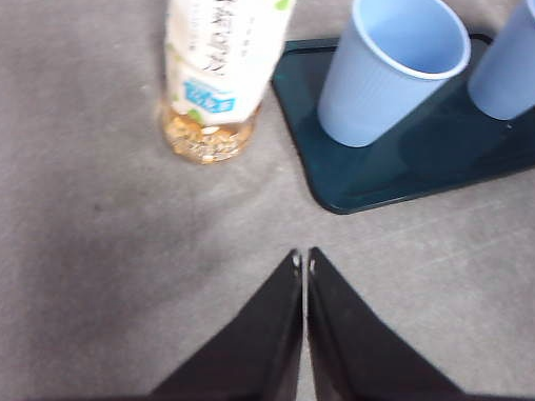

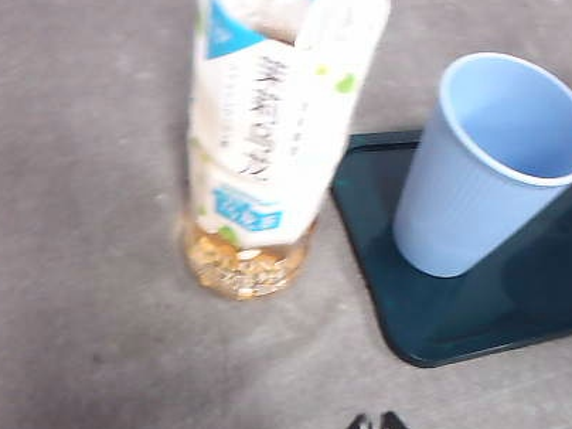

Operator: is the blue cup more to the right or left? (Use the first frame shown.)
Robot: Right.
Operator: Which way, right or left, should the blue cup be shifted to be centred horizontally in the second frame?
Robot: Left.
